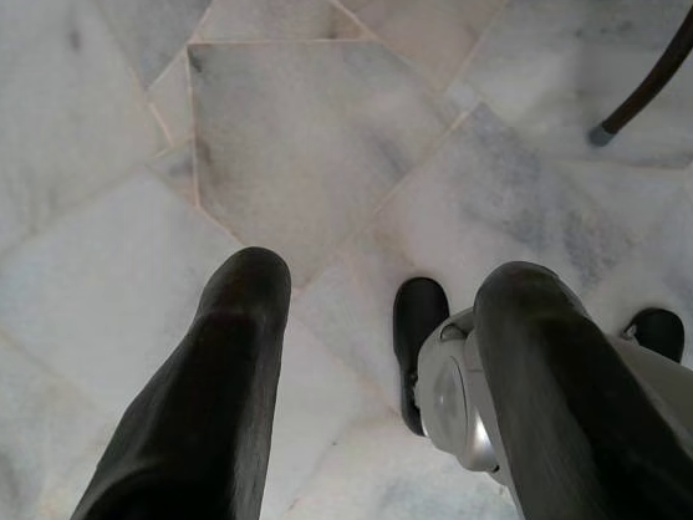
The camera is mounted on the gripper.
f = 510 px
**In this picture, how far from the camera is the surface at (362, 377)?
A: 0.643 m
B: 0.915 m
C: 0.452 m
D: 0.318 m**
A: 0.643 m

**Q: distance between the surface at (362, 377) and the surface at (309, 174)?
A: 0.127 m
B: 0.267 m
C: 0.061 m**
B: 0.267 m

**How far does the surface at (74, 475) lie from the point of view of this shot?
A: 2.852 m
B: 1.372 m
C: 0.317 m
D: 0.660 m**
D: 0.660 m

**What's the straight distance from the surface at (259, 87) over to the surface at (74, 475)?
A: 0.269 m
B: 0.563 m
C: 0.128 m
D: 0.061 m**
B: 0.563 m

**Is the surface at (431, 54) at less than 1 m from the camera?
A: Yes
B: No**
A: Yes

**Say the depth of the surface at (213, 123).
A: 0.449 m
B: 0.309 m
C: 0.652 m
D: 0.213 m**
C: 0.652 m

